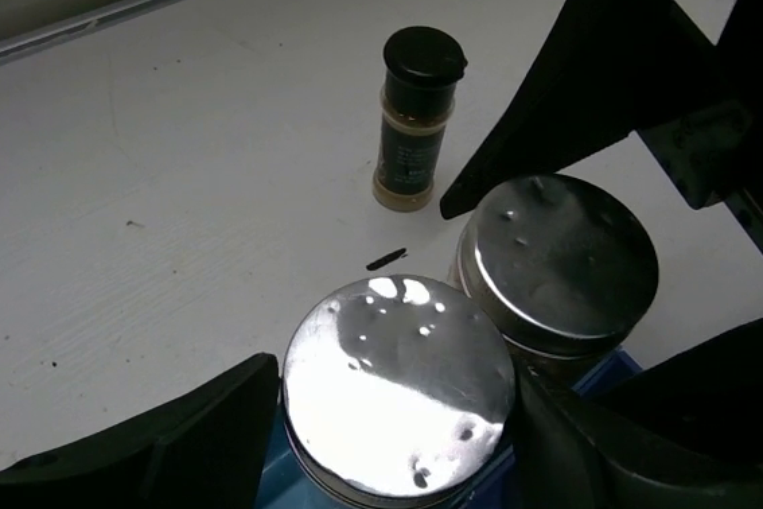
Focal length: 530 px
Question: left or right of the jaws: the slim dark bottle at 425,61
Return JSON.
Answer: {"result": "right"}

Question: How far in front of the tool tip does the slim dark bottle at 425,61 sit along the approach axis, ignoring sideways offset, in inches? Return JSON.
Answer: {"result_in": 6.8}

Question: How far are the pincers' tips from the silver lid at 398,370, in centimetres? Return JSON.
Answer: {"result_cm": 2.3}

